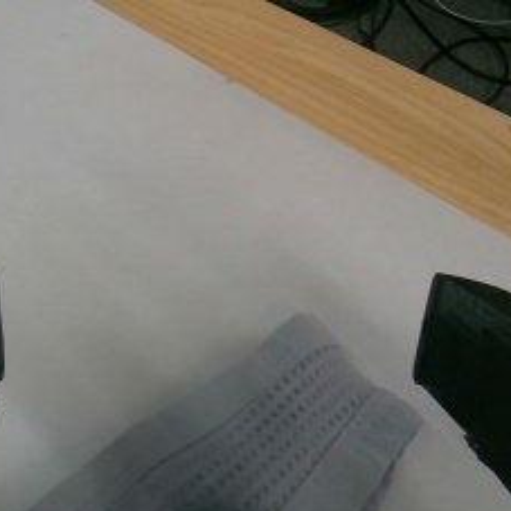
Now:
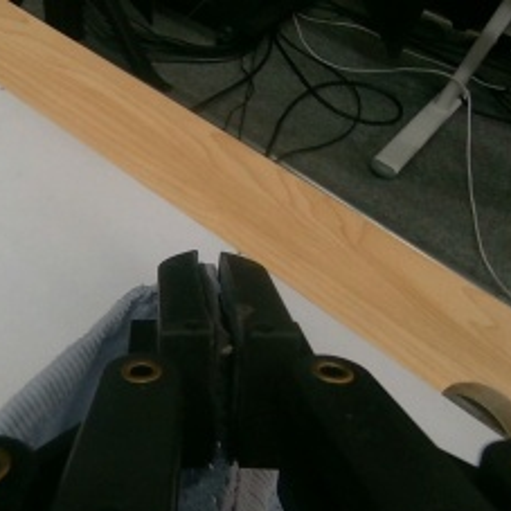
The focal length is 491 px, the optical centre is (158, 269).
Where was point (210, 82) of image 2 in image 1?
hidden
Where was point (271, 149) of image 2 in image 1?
hidden
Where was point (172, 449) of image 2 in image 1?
on the gripper
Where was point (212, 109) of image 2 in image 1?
hidden
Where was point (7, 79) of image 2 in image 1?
[215, 66]
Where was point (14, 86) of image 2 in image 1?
[226, 75]
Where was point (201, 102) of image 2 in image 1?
hidden
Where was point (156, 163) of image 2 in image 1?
[446, 175]
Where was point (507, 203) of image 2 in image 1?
out of view
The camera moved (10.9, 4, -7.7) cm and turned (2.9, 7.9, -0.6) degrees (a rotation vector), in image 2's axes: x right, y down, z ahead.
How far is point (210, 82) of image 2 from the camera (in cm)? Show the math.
Match in image 1: hidden, so can't triangulate
Estimated depth ≈ 142.1 cm
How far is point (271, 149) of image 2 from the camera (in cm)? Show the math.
Match in image 1: hidden, so can't triangulate
Estimated depth ≈ 128.7 cm
